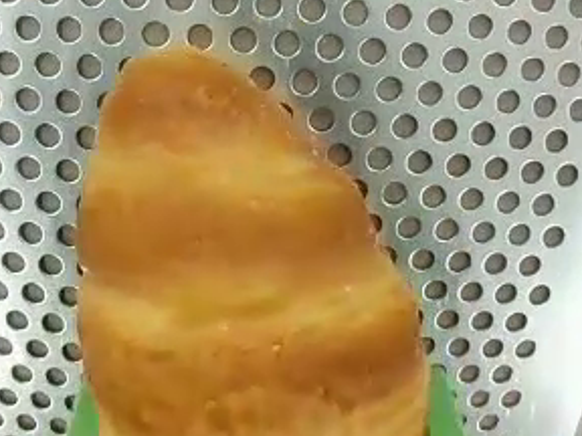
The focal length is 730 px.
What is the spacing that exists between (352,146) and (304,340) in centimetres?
4.9

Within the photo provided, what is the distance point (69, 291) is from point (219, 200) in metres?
0.065

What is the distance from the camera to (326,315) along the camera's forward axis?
105 millimetres

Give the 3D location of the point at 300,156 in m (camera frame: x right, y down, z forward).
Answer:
(0.001, -0.009, 0.107)

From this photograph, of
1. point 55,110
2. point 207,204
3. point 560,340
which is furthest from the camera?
point 560,340

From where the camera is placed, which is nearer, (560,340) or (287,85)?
(287,85)

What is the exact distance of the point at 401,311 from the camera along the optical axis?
0.112m

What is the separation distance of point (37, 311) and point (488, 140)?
0.331 feet

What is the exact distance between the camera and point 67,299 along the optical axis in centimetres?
15.1

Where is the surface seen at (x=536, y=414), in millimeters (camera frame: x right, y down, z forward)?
(60, 48, 166)

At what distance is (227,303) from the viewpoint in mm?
102

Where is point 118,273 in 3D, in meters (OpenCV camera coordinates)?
(-0.025, 0.008, 0.105)

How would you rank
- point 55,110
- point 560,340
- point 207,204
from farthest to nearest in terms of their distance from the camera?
point 560,340 → point 55,110 → point 207,204

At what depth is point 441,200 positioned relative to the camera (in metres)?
0.146

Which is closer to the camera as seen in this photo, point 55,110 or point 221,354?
point 221,354

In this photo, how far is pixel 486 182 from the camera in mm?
144

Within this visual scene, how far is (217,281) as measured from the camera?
102 millimetres

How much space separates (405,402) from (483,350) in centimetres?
5.3

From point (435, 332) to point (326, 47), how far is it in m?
0.066

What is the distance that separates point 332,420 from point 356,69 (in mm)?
65

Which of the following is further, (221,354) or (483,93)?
(483,93)

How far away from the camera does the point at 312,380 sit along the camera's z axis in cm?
10.4

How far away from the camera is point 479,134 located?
0.466 feet
